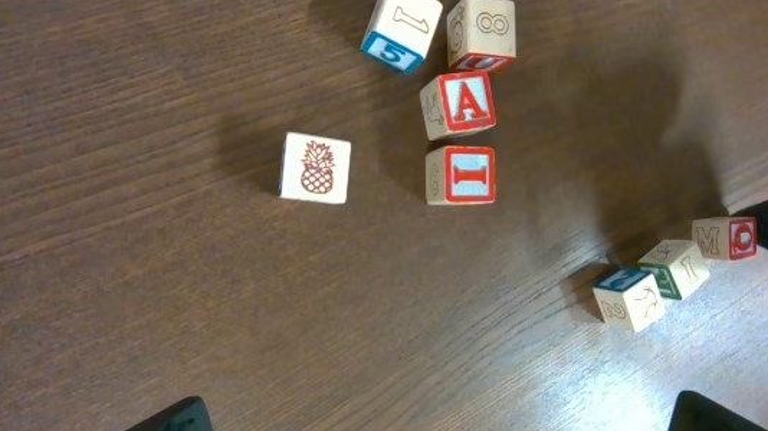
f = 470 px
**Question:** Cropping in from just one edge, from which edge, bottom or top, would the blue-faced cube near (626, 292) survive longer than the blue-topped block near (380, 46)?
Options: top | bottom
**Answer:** top

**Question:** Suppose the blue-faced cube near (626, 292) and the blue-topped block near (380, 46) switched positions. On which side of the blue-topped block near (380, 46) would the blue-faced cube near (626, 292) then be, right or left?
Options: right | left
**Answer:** left

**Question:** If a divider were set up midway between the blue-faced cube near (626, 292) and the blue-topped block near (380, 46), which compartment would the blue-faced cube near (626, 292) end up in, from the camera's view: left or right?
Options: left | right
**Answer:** right

